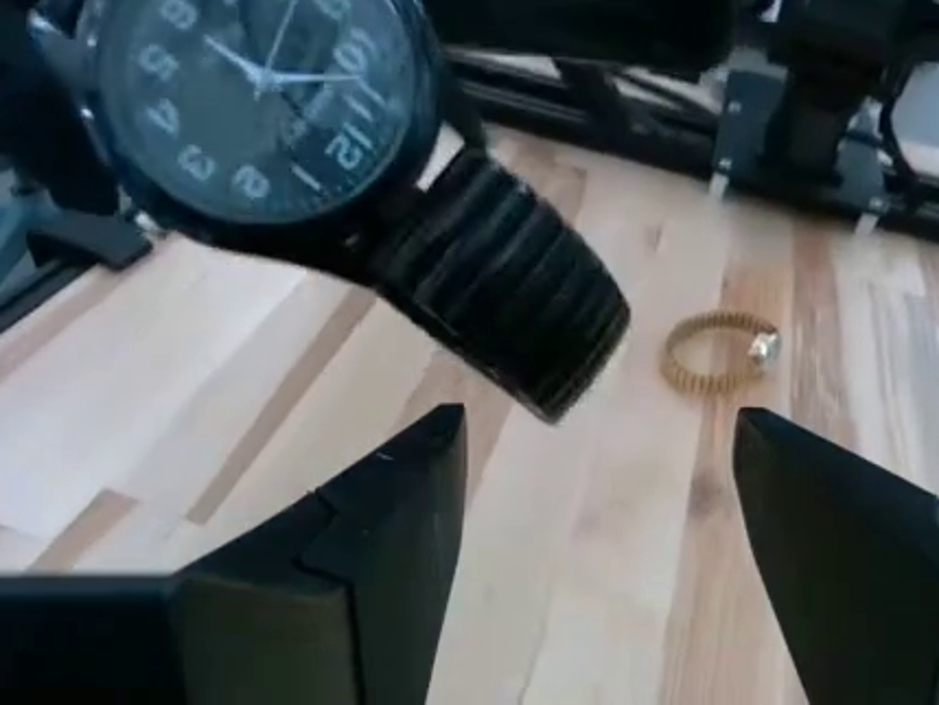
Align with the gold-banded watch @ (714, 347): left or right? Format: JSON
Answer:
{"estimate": "right"}
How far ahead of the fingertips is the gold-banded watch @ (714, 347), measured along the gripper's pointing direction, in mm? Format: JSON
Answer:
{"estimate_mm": 264}
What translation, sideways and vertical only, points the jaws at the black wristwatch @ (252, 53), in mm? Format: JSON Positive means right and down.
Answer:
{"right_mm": -42, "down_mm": -55}
